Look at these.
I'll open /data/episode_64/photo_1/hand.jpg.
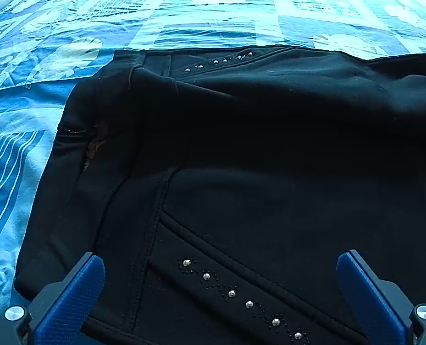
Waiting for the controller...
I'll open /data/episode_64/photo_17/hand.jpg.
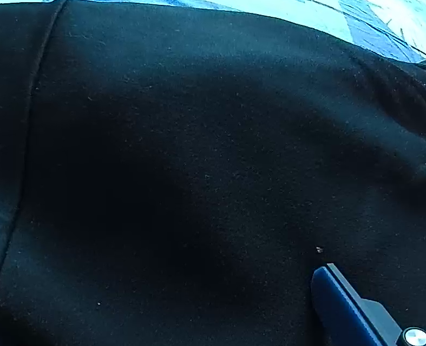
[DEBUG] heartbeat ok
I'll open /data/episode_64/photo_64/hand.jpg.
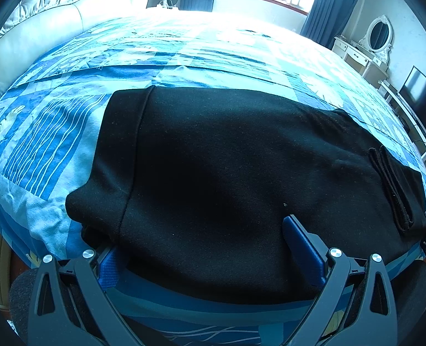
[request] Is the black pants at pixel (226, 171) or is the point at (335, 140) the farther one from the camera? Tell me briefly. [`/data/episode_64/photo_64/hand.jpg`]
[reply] It's the point at (335, 140).
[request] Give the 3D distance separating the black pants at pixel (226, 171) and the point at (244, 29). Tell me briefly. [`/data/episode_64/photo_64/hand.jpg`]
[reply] They're about 78.6 cm apart.
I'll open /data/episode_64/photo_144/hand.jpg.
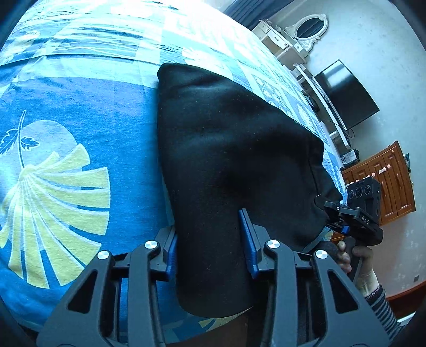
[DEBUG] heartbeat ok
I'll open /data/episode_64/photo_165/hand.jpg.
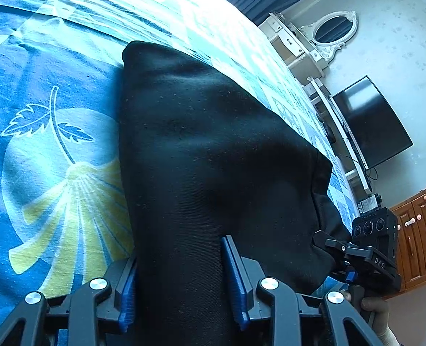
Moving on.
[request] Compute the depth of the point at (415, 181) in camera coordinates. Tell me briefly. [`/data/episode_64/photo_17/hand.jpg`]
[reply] I'd estimate 14.6 cm.
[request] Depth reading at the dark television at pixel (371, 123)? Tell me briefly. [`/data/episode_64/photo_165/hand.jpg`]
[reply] Somewhere near 169.6 cm.
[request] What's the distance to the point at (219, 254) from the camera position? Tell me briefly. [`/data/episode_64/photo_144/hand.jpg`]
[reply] 9.0 cm from the camera.
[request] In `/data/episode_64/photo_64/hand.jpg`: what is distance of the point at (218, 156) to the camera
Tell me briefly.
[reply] 11.3 cm from the camera.
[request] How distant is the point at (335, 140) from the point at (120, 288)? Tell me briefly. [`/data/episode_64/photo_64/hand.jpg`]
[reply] It's about 25.1 cm.
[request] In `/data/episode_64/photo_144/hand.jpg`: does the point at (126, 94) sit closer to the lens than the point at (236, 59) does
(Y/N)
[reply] Y
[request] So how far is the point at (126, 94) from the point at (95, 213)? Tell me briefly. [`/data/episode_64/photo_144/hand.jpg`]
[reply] Straight line: 12.8 cm.
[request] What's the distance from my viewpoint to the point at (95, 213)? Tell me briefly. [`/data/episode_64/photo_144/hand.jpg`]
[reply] About 9.4 cm.
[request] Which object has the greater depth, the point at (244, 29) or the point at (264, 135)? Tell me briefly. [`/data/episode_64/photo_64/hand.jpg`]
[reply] Probably the point at (244, 29).
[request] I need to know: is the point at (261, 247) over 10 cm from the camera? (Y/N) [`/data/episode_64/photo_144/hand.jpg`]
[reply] N
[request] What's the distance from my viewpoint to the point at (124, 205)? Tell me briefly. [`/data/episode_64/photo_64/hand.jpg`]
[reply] 9.4 cm, roughly.
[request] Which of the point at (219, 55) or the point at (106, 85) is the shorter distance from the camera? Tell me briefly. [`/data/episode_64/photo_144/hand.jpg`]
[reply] Pretty sure it's the point at (106, 85).
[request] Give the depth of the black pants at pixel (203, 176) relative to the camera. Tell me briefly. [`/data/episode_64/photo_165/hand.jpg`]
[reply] I'd estimate 12.9 cm.
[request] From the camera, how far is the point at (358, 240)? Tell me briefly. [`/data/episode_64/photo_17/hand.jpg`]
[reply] That's 12.5 cm.
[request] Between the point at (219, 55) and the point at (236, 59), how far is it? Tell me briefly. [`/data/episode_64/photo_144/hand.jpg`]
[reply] Somewhere around 7.4 cm.
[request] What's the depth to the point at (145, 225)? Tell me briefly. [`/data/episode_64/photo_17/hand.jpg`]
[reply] Estimated at 10.4 cm.
